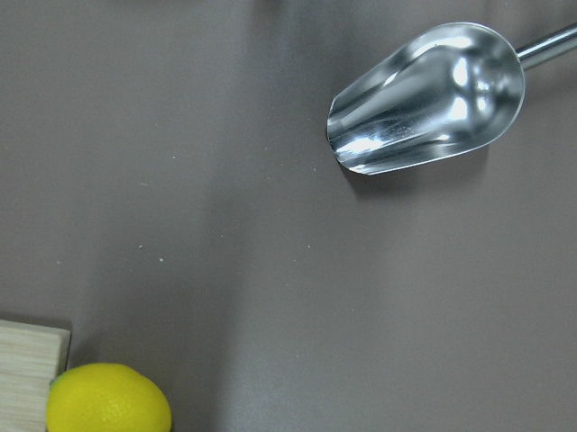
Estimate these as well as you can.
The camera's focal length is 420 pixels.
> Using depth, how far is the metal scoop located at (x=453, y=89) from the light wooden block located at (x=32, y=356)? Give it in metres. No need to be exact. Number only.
0.39
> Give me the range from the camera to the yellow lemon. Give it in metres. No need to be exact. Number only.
0.27
